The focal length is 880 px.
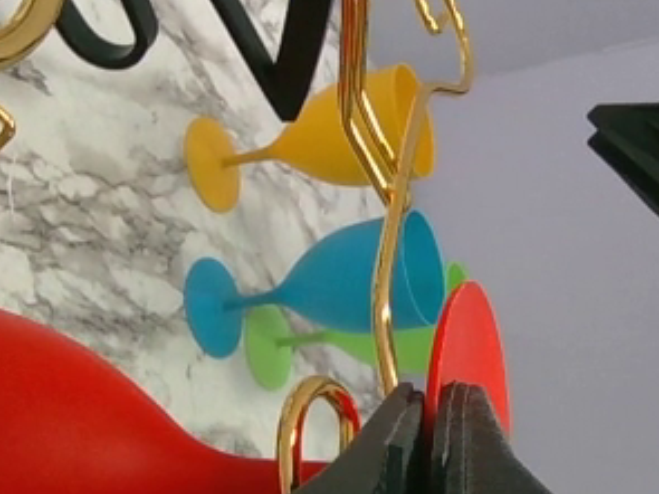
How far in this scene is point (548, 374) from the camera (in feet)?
3.129

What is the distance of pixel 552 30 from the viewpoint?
104.6 cm

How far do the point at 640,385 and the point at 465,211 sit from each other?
308 mm

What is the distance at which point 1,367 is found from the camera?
0.527ft

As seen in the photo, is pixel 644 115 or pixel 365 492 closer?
pixel 365 492

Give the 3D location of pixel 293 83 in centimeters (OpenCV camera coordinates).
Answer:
(-0.8, -4.1, 23.0)

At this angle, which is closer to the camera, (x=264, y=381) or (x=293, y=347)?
(x=264, y=381)

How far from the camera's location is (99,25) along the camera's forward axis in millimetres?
601

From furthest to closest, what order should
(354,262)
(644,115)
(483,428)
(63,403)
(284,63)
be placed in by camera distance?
(354,262)
(644,115)
(284,63)
(63,403)
(483,428)

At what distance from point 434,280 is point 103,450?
0.492 meters

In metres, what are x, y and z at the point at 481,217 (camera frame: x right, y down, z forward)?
(0.187, -0.035, 1.064)

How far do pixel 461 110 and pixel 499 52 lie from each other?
0.091m

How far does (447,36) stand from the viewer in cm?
106.9

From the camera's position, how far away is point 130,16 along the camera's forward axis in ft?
0.777

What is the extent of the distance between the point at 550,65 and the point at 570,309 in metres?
0.330

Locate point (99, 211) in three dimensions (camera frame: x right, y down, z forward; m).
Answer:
(-0.138, -0.021, 0.566)

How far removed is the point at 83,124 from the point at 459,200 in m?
0.605

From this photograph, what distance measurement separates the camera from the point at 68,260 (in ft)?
1.745

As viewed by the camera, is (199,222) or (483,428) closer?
(483,428)

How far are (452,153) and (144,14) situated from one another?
2.976ft

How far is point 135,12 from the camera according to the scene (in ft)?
0.770

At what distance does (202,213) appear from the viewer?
0.674 m

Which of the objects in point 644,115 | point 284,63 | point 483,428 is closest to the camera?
point 483,428
